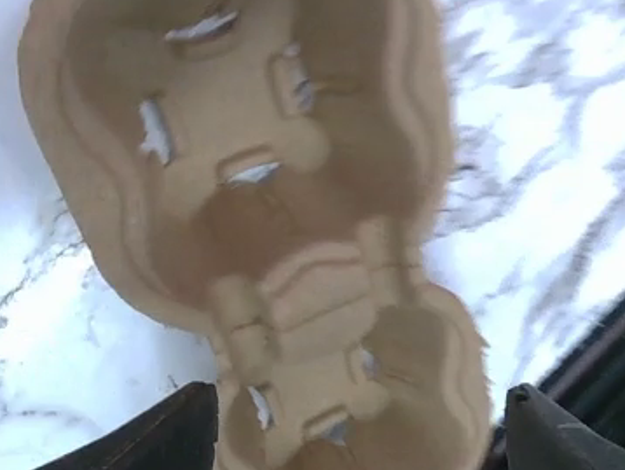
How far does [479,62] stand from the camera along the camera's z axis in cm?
24.8

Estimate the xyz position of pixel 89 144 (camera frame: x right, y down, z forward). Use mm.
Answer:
(-50, -20, 163)

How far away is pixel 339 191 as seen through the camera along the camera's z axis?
219 mm

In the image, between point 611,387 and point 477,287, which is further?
point 611,387

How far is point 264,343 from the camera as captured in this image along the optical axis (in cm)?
20.0

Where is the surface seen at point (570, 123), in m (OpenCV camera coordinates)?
(0.105, -0.046, 0.274)

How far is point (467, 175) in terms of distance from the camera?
0.857 feet

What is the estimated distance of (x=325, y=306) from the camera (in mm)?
201

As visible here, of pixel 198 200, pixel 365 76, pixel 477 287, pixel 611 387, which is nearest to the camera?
pixel 365 76

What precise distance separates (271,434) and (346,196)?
10.2 centimetres

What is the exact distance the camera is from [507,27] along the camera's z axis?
9.75 inches

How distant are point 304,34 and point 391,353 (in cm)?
11.8

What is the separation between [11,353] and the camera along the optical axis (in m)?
0.214

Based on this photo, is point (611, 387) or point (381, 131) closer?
point (381, 131)

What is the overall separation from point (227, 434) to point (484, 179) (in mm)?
137

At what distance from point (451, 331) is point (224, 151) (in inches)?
3.67

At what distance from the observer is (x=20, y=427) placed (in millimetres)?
222

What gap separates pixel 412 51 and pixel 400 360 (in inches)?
4.59

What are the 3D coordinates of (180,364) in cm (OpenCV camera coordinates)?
(-4.5, 4.4, 23.8)

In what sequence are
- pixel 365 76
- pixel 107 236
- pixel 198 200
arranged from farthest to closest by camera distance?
1. pixel 198 200
2. pixel 365 76
3. pixel 107 236

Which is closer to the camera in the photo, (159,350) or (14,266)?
(14,266)

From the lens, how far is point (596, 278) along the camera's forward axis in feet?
1.018

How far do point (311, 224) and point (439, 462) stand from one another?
0.112 metres
